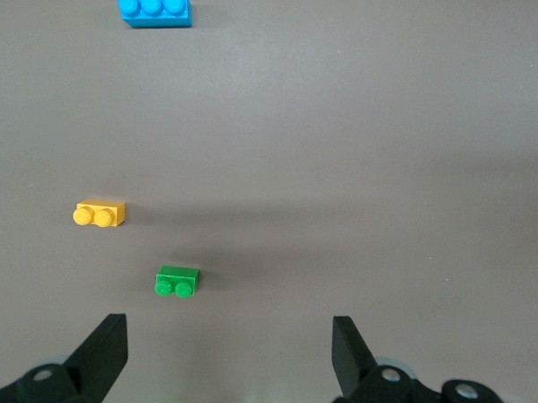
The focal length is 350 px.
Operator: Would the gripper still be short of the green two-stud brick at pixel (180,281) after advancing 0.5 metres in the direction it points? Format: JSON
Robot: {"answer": false}
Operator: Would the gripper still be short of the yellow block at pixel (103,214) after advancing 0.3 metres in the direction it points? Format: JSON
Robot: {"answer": true}
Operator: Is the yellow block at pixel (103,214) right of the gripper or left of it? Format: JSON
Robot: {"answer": "left"}
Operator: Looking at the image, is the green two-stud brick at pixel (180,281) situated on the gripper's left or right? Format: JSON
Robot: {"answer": "left"}
